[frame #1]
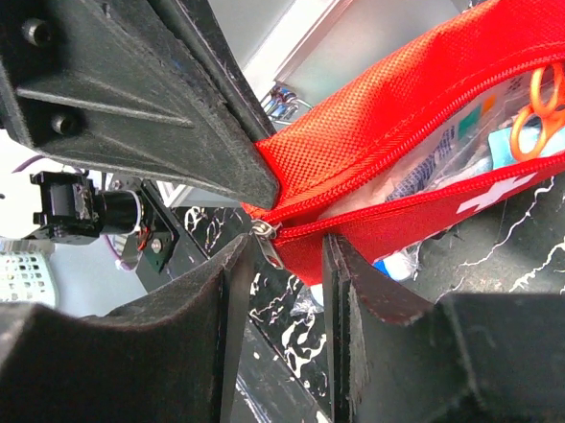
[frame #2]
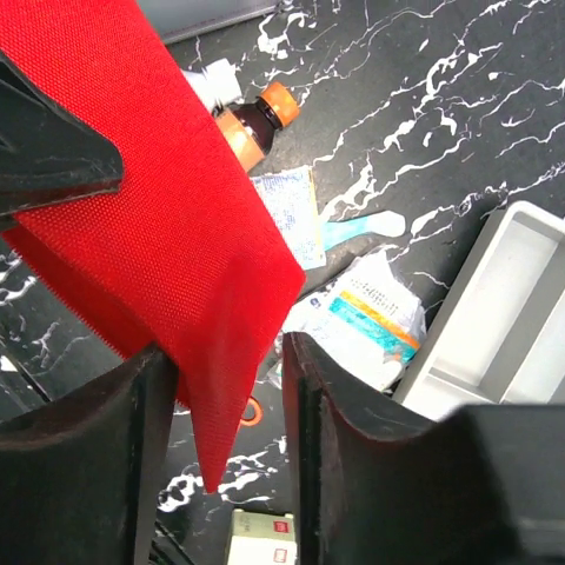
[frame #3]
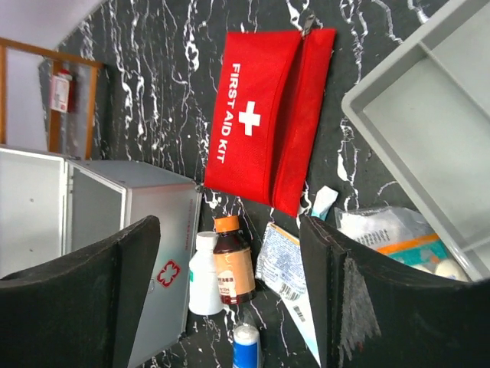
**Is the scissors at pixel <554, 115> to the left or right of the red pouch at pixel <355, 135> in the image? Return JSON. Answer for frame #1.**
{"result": "right"}

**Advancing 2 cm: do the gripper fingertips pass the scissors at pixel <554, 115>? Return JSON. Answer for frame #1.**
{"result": false}

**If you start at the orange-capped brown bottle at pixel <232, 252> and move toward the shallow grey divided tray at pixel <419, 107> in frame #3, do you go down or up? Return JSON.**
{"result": "up"}

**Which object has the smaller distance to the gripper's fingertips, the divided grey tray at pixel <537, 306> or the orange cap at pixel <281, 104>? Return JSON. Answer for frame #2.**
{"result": "orange cap"}

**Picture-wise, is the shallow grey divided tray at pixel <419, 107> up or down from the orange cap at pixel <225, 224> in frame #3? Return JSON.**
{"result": "up"}

